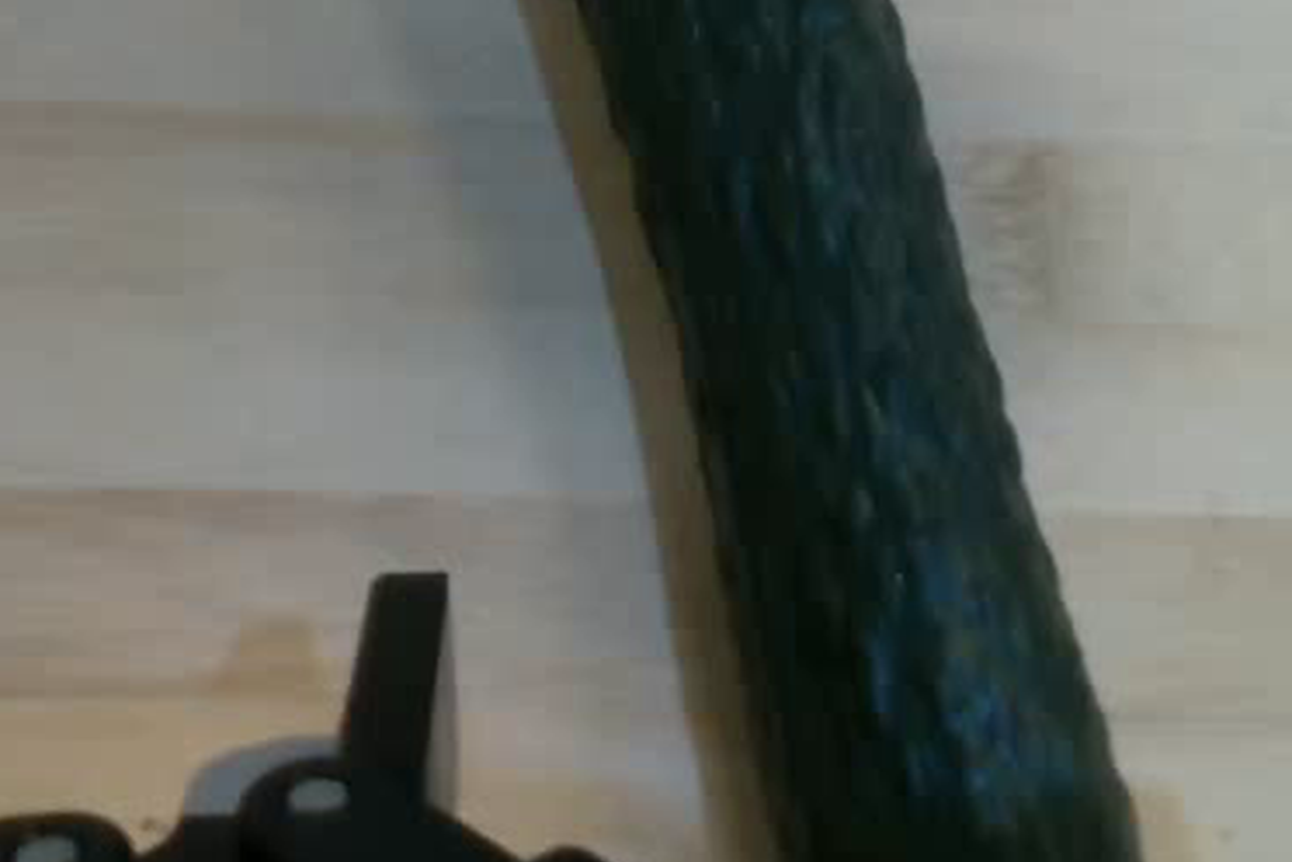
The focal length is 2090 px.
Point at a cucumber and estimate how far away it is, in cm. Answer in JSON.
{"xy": [953, 822], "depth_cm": 21.1}
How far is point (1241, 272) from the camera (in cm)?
27.1
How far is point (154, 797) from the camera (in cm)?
24.2
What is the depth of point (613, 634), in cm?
25.2
